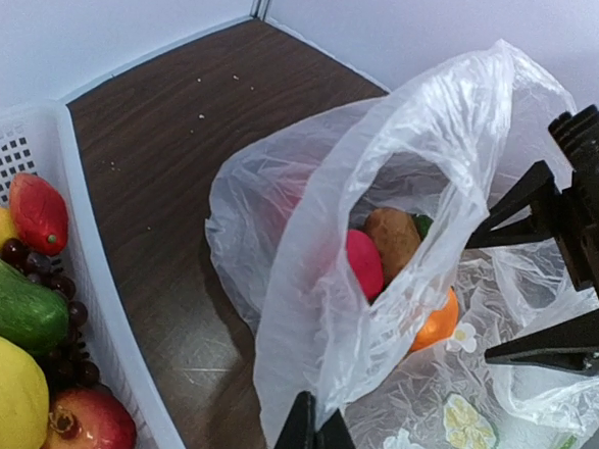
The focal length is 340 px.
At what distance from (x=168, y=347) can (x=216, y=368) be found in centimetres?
4.6

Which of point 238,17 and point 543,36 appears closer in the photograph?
point 543,36

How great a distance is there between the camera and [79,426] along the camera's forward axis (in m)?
0.15

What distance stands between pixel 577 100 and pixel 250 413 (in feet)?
2.28

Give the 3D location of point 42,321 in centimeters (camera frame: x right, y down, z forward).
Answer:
(-15.6, 5.8, 16.2)

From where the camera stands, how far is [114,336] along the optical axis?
0.17 m

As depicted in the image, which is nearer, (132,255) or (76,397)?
(76,397)

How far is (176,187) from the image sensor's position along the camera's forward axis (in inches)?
14.34

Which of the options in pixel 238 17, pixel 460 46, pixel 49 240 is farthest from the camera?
pixel 238 17

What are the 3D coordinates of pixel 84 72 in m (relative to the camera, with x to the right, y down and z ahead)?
(-0.317, -0.222, 0.405)

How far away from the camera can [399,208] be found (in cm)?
37.2

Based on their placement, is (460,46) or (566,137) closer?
(566,137)

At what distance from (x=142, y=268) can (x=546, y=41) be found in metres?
0.69

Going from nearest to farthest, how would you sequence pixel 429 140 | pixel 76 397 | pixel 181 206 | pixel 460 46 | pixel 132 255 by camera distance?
pixel 429 140 < pixel 76 397 < pixel 132 255 < pixel 181 206 < pixel 460 46

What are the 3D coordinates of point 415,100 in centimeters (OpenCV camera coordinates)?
(3.8, -4.1, 10.3)

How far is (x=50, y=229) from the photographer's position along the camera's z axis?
8.59 inches

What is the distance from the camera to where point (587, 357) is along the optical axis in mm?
135

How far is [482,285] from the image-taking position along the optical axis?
1.105 feet

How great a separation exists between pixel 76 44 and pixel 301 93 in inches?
13.89

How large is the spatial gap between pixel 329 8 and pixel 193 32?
0.28 m

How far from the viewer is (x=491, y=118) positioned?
0.12 m

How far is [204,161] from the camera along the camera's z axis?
1.296ft

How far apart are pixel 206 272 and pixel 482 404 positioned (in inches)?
10.51
